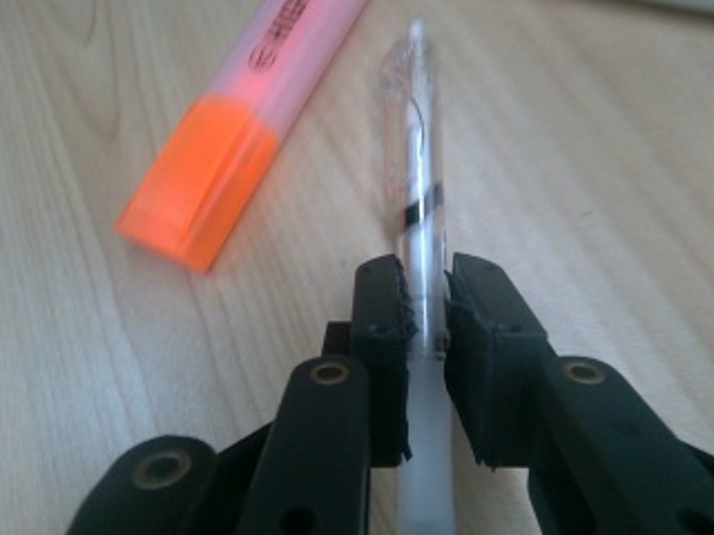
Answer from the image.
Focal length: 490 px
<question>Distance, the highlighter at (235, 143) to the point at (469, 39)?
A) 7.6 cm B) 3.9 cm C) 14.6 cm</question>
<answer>A</answer>
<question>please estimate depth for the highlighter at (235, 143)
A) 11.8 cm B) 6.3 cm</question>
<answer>A</answer>
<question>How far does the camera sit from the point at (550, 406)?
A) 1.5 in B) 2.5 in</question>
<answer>B</answer>
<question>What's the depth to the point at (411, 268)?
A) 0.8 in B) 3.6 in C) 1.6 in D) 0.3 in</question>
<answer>B</answer>
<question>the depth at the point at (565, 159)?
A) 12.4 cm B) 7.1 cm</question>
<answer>A</answer>
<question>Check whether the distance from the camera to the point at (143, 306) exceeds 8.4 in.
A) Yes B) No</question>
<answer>B</answer>
